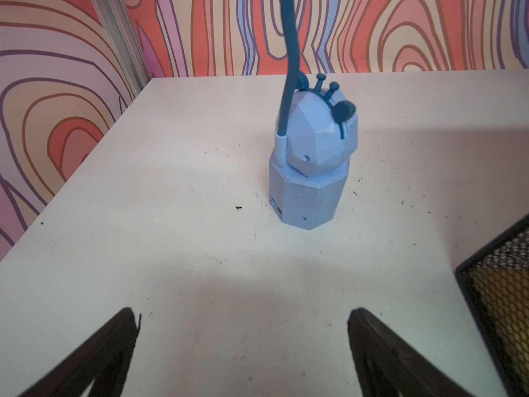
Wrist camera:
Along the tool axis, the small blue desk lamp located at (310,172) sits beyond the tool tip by 7.2 cm.
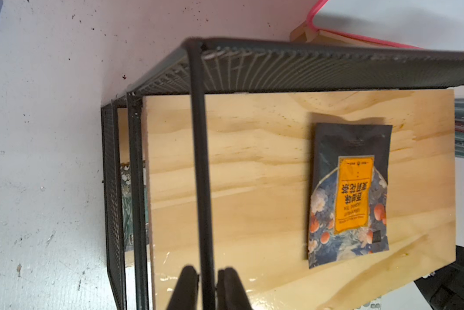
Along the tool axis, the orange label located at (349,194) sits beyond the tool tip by 10.2 cm.
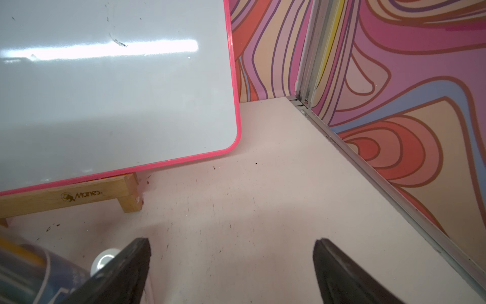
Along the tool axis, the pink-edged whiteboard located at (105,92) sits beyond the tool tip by 12.5 cm.
